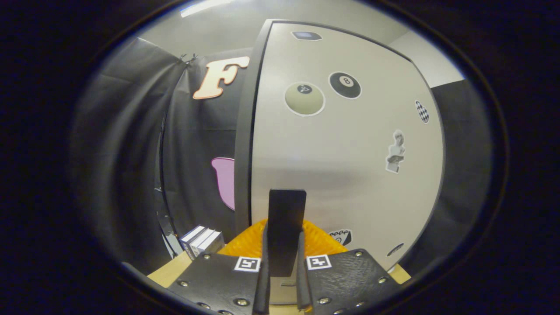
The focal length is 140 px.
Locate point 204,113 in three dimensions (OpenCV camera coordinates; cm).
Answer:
(-38.4, -28.1, 58.4)

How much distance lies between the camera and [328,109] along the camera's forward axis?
5.76 inches

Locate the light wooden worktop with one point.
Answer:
(168, 271)

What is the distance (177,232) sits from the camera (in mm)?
605

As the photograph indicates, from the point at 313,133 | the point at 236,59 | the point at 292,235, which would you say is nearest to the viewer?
the point at 292,235

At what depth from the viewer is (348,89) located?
148 millimetres

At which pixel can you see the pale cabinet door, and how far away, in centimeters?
(345, 153), 14.8 centimeters

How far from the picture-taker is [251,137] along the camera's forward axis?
0.14 meters

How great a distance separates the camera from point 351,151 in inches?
5.86

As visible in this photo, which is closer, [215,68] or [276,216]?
[276,216]

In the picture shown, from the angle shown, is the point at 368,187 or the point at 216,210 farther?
the point at 216,210

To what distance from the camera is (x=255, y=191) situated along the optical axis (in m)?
0.15

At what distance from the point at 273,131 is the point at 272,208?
0.09 meters

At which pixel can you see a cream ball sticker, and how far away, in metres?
[304, 99], 0.145 metres

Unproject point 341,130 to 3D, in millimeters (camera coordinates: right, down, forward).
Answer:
(65, -43, 148)

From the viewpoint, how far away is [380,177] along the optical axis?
15.3cm

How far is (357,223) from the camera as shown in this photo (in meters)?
0.15

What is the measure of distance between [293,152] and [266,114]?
0.06m

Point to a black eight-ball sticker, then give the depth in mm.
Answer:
(345, 85), 147 mm

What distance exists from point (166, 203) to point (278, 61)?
909 millimetres

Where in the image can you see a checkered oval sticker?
(422, 111)

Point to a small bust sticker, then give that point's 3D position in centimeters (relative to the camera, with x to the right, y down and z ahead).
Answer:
[396,152], at (15.7, -1.8, 15.3)

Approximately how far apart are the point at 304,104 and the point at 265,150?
0.07 metres
